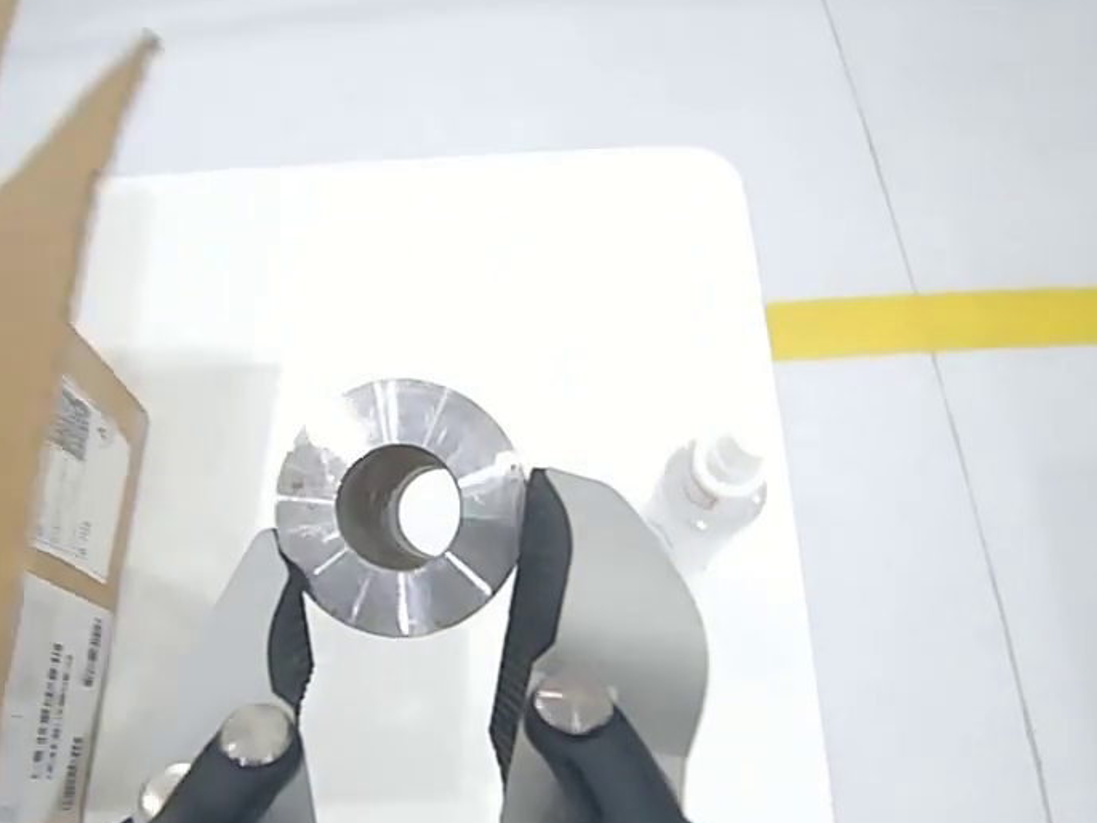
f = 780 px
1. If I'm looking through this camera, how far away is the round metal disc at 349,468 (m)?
approx. 0.116 metres
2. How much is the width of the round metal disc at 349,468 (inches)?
approx. 1.4 inches
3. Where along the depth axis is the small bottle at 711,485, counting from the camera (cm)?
approx. 27.1 centimetres
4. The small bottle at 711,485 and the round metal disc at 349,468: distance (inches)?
approx. 7.5 inches
